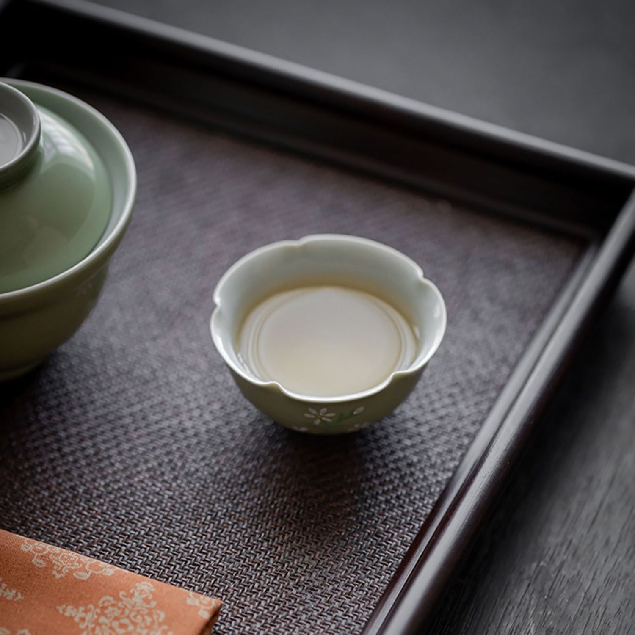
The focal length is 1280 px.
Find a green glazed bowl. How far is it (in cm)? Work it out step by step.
Location: (326, 270)
Edge pixels: (210, 324), (444, 320)
Size in the image = √((444 - 210)² + (324 - 320)²) = 234 px
Actual size ≈ 7.0 cm
Depth = focal length × actual size / size in the image = 1280 × 7.0 / 234 = 38.3 cm
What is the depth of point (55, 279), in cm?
34.4
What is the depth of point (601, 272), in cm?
41.0
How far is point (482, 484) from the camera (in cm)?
35.9
